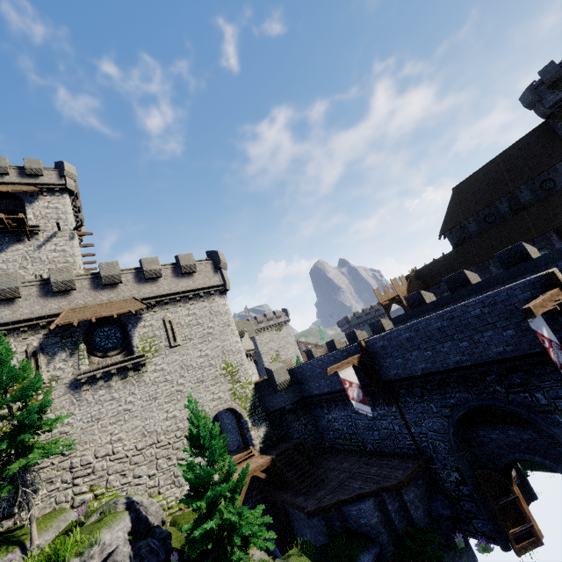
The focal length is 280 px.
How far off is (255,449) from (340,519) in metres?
8.62

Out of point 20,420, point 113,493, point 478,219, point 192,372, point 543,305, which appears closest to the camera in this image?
point 543,305

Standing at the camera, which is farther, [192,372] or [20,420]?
[192,372]

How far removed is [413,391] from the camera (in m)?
15.9

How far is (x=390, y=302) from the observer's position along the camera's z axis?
3681 centimetres

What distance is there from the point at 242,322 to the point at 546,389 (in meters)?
26.3

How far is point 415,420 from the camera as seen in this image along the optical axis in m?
16.1

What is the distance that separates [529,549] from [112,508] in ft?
63.3

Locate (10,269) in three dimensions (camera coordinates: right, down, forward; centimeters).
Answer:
(-2336, -102, 2423)

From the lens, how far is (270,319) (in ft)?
210

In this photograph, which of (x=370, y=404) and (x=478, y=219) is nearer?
(x=370, y=404)

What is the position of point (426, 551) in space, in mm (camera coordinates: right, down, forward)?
(6404, 11899, 12383)

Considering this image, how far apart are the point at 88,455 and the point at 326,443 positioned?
55.7 feet

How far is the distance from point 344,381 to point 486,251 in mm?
28693

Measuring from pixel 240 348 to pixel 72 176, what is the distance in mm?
25750

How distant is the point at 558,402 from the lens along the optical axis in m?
10.8

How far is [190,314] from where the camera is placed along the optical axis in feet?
79.2

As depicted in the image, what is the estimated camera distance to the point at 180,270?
82.1ft

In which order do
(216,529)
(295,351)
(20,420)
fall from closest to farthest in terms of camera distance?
(216,529), (20,420), (295,351)

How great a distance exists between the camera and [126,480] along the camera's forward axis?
56.6ft

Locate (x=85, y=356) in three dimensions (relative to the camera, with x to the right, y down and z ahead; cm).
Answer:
(-1352, 519, 1944)

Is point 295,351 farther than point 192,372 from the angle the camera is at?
Yes

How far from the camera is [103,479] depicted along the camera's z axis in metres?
16.8
